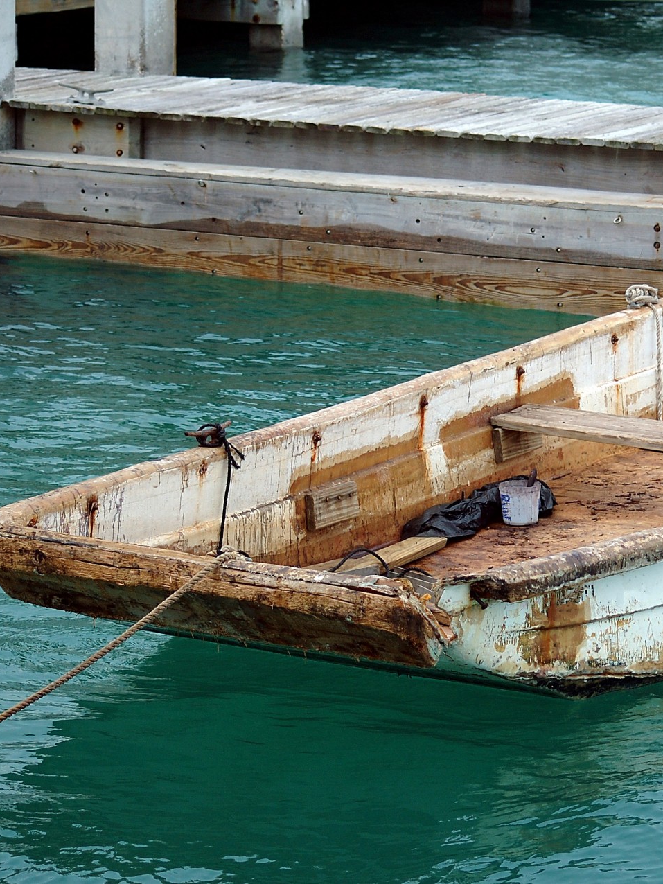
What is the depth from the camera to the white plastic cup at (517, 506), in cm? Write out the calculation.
Opposite edges: (519, 480), (519, 526)
Real size parallel to the image plane ≈ 18.1 cm
Size in pixels = 526 − 480 = 46 px
Focal length ≈ 3370 px
Depth = focal length × real size / size in pixels = 3370 × 18.1 / 46 = 1326.0 cm
